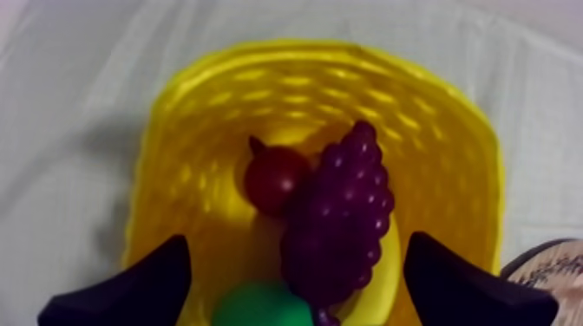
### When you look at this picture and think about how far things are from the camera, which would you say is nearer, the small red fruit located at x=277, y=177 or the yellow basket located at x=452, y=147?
yellow basket

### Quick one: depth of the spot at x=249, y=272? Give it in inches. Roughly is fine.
10

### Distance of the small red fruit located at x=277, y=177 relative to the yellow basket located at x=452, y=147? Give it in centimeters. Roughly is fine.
12

